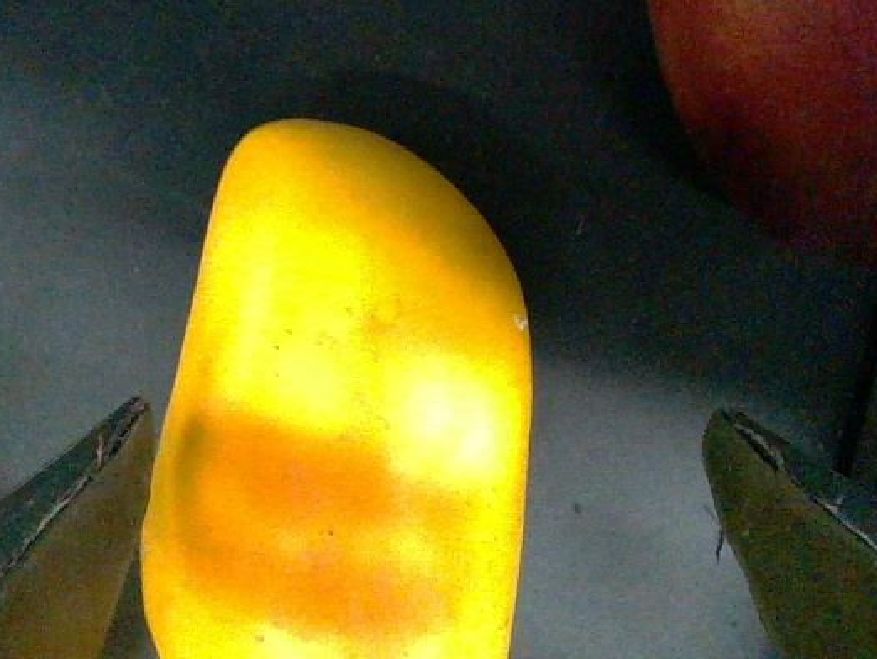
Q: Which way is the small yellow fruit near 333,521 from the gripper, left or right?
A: left
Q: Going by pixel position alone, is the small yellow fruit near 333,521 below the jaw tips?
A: yes
